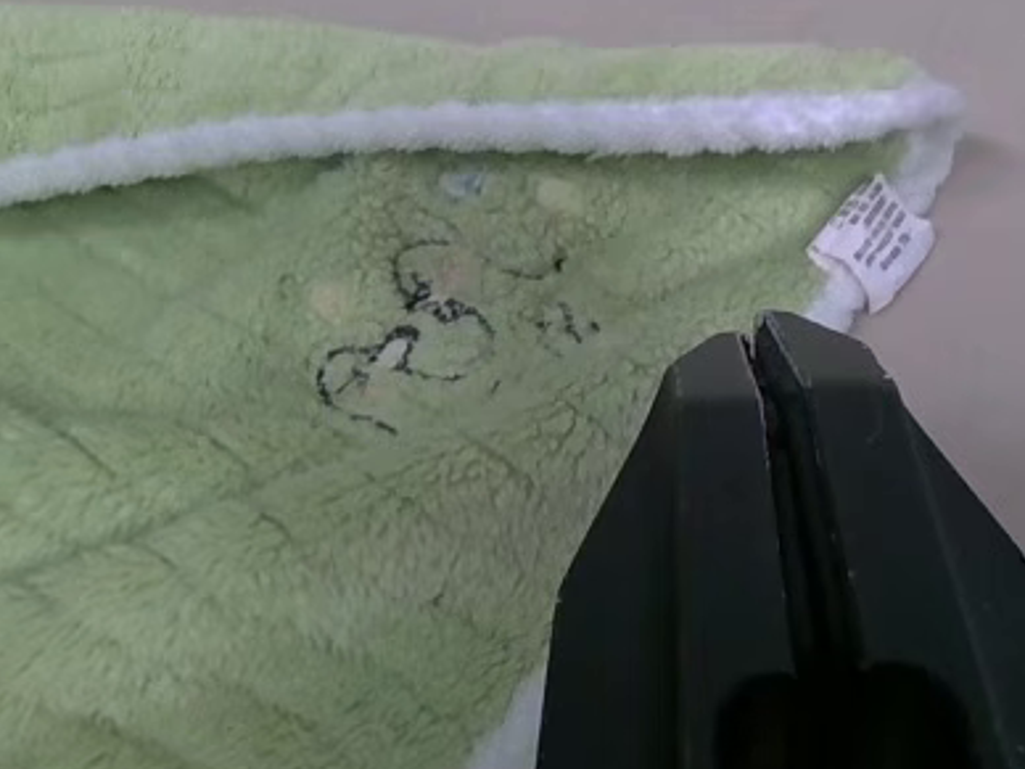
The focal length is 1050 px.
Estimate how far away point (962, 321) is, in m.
0.174
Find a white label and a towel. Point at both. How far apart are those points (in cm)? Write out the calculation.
White label: pixel (873, 241), depth ≈ 17.9 cm
Towel: pixel (252, 339), depth ≈ 18.2 cm
Difference in the image plane ≈ 10.9 cm
Depth difference = 18.2 - 17.9 = 0.3 cm
Total distance = √(difference in the image plane² + depth difference²) = √(10.9² + 0.3²) = 10.9 cm
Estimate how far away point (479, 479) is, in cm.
15.9
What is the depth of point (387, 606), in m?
0.146
